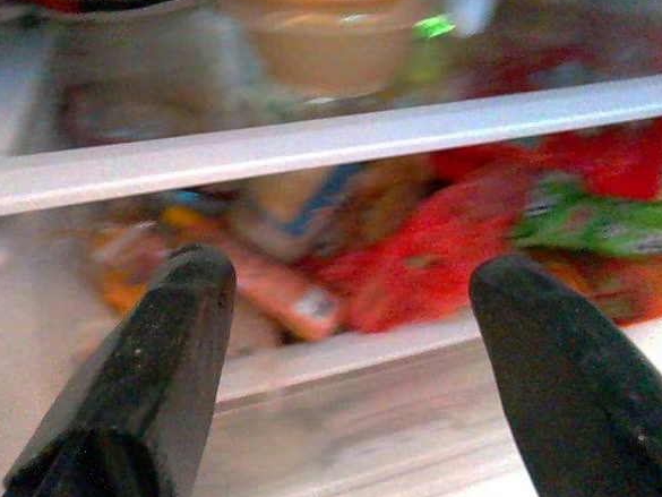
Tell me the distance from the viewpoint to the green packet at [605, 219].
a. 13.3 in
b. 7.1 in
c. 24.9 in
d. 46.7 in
a
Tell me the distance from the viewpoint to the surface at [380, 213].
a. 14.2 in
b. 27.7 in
a
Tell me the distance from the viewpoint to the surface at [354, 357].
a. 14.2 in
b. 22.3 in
a
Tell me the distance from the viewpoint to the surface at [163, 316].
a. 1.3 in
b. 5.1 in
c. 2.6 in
c
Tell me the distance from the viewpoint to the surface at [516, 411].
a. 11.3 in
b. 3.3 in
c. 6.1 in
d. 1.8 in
b
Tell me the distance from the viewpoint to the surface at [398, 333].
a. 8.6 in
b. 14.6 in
b
